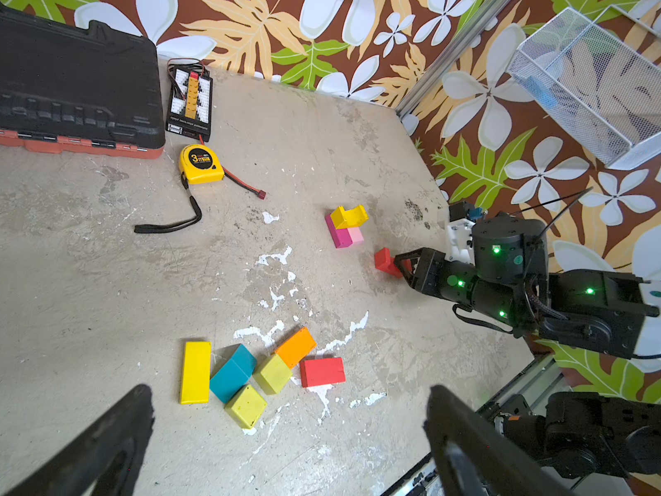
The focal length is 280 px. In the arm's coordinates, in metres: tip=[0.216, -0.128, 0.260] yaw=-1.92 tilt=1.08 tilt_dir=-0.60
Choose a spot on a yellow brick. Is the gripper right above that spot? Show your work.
Yellow brick: at (198, 348)
Where the gripper would land: (182, 423)
Error right in the image ≈ 0.004 m
Error up in the image ≈ 0.066 m
Image right, in the arm's axes = (cos(yaw), sin(yaw)) = (cos(-1.92), sin(-1.92)) = (-0.342, -0.940)
Image up, in the arm's axes = (-sin(yaw), cos(yaw)) = (0.940, -0.342)
Move = error right × image right + error up × image up = 0.004 × (-0.342, -0.940) + 0.066 × (0.940, -0.342) = (0.061, -0.026) m
New position = tip + move = (0.216, -0.128) + (0.061, -0.026) = (0.277, -0.154) m
Length of the move = √(0.061² + (-0.026)²) = 0.066 m
Lined up (within 0.02 m)? 0.066 ≥ 0.02, so no
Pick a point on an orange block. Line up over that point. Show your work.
Orange block: at (300, 343)
Where the gripper would land: (182, 423)
Error right in the image ≈ 0.132 m
Error up in the image ≈ 0.084 m
Image right, in the arm's axes = (cos(yaw), sin(yaw)) = (cos(-1.92), sin(-1.92)) = (-0.342, -0.940)
Image up, in the arm's axes = (-sin(yaw), cos(yaw)) = (0.940, -0.342)
Move = error right × image right + error up × image up = 0.132 × (-0.342, -0.940) + 0.084 × (0.940, -0.342) = (0.034, -0.153) m
New position = tip + move = (0.216, -0.128) + (0.034, -0.153) = (0.250, -0.281) m
Length of the move = √(0.034² + (-0.153)²) = 0.157 m
Lined up before the move (within 0.02 m)? 0.157 ≥ 0.02, so no
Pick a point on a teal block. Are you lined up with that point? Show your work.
Teal block: at (231, 376)
Where the gripper would land: (182, 423)
Error right in the image ≈ 0.042 m
Error up in the image ≈ 0.041 m
Image right, in the arm's axes = (cos(yaw), sin(yaw)) = (cos(-1.92), sin(-1.92)) = (-0.342, -0.940)
Image up, in the arm's axes = (-sin(yaw), cos(yaw)) = (0.940, -0.342)
Move = error right × image right + error up × image up = 0.042 × (-0.342, -0.940) + 0.041 × (0.940, -0.342) = (0.024, -0.054) m
New position = tip + move = (0.216, -0.128) + (0.024, -0.054) = (0.240, -0.182) m
Length of the move = √(0.024² + (-0.054)²) = 0.059 m
Lined up (within 0.02 m)? 0.059 ≥ 0.02, so no
